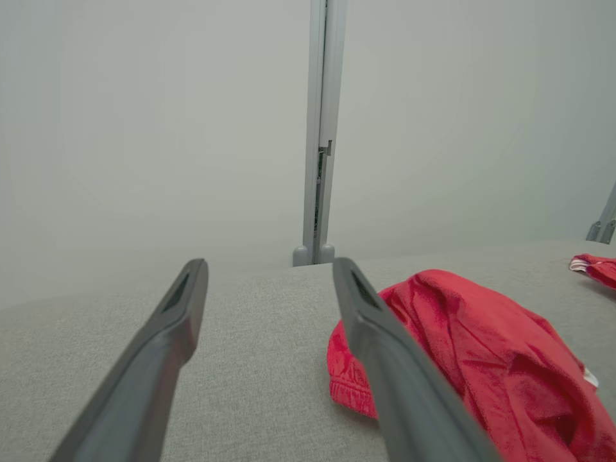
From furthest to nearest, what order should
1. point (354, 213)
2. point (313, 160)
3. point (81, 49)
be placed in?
point (354, 213) → point (313, 160) → point (81, 49)

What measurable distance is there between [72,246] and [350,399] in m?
0.709

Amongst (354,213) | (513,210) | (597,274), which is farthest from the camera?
(513,210)

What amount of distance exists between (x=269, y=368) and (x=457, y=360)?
0.509ft

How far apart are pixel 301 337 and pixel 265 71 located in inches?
21.26

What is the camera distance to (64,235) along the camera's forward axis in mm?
634

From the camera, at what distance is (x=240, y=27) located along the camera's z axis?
0.591 m

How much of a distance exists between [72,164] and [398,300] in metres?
0.670

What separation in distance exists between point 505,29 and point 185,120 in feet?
2.405

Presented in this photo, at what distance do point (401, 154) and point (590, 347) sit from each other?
0.562m

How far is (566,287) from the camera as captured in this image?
434 millimetres

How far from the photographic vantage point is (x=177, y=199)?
67.9 cm

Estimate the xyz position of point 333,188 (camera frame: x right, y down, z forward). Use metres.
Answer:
(0.058, -0.102, 0.778)

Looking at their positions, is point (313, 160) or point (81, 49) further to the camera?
point (313, 160)

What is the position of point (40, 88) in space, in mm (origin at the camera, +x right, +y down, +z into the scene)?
(-489, -264, 524)

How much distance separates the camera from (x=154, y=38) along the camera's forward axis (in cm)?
55.5

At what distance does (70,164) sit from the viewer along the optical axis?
1.928 ft

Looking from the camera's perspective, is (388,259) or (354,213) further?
(354,213)

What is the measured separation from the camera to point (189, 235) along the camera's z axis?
720 millimetres

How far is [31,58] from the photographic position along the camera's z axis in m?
0.504

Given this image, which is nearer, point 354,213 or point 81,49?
point 81,49

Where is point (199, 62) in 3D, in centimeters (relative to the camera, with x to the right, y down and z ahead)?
(-20.7, -32.2, 59.2)

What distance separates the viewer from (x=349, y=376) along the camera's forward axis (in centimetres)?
23.0
